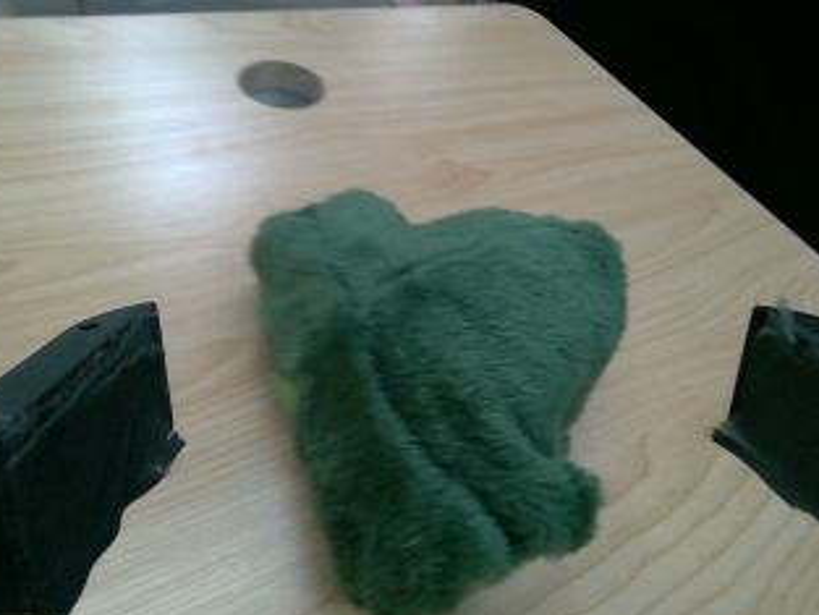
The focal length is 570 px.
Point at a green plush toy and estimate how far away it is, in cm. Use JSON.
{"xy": [446, 320], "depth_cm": 15.1}
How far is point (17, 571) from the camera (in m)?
0.059
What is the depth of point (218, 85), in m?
0.314
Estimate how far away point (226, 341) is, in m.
0.213
